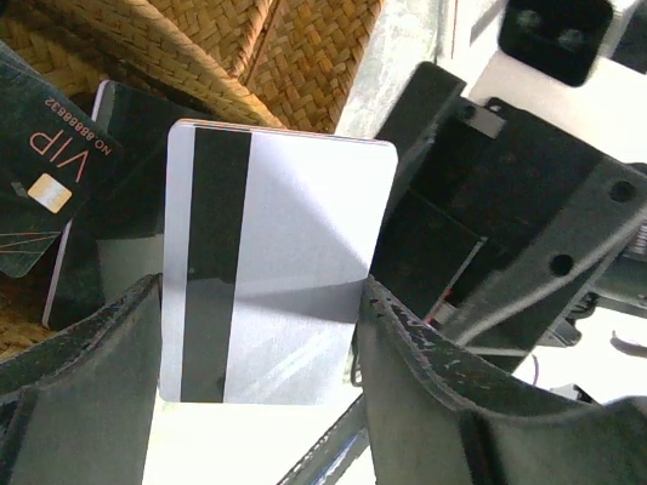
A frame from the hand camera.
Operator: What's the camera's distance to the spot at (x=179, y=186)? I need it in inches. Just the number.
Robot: 4.9
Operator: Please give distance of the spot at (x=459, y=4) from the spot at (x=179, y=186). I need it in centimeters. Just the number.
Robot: 44.3
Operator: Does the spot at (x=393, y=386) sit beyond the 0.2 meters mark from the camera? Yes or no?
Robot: No
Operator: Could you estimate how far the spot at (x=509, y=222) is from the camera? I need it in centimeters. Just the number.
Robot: 21.0
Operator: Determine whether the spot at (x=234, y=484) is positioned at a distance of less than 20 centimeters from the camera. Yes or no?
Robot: No
